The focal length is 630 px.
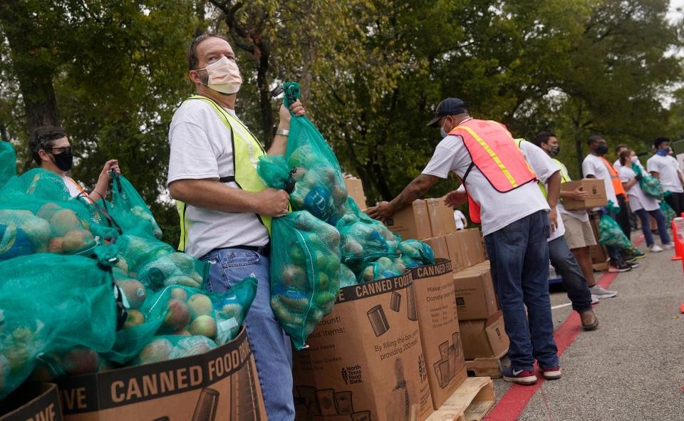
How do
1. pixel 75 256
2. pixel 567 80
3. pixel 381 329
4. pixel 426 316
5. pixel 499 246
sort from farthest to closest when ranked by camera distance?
pixel 567 80
pixel 499 246
pixel 426 316
pixel 381 329
pixel 75 256

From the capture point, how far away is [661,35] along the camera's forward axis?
28.2 meters

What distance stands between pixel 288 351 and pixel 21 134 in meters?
20.8

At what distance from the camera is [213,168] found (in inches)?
103

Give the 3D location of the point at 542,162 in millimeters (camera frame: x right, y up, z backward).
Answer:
(1824, 441, -5770)

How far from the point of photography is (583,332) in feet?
20.3

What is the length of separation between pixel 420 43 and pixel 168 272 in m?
20.1

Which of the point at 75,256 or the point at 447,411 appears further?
the point at 447,411

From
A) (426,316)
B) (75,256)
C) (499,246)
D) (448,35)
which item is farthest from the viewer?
(448,35)

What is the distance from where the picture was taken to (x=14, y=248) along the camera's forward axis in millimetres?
1814

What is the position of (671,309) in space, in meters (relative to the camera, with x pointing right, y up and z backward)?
(3.48, -1.05, -6.70)

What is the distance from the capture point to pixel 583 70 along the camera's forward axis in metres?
26.6

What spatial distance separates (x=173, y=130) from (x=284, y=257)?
28.7 inches

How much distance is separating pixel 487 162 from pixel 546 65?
71.4 feet

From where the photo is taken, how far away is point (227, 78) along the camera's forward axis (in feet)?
9.77

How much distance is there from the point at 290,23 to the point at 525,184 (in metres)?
9.29

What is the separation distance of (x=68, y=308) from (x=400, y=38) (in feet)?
67.4

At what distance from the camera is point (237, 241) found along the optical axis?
2693mm

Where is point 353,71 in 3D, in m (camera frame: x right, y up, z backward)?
(0.31, 3.66, -16.73)

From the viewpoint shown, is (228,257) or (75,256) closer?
(75,256)

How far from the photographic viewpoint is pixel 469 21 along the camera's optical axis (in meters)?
24.3

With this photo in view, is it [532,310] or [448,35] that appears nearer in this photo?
[532,310]

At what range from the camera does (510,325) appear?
476 cm
